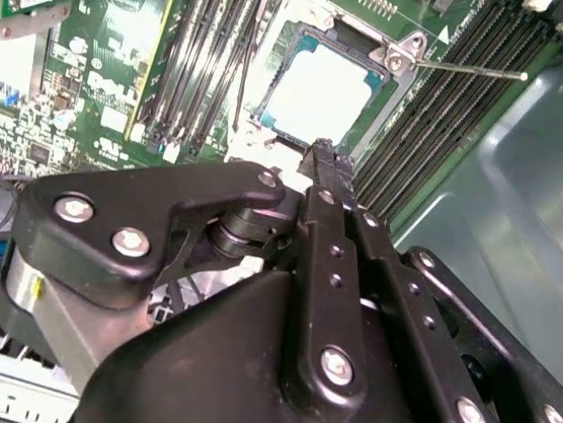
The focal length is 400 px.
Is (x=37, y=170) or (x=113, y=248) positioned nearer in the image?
(x=113, y=248)

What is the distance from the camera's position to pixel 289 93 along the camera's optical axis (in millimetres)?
203

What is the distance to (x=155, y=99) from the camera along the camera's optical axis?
0.212 metres

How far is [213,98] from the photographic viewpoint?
0.213 meters

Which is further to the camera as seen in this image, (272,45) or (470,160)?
(470,160)

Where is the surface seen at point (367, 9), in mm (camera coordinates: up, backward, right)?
(94, -183, 40)

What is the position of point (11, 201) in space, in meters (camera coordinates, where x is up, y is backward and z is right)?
(0.007, -0.270, -0.181)

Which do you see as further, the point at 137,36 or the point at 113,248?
the point at 137,36

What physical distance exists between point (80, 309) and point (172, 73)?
163mm

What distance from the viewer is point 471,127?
0.696 feet

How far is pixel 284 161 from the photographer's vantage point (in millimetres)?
229

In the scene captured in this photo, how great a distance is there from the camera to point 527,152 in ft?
0.620

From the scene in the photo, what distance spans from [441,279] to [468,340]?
17 millimetres

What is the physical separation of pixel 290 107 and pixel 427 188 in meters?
0.098

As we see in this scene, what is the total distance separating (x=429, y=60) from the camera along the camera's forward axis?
19.5 centimetres

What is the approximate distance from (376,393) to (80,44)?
0.212 meters

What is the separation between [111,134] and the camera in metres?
0.234
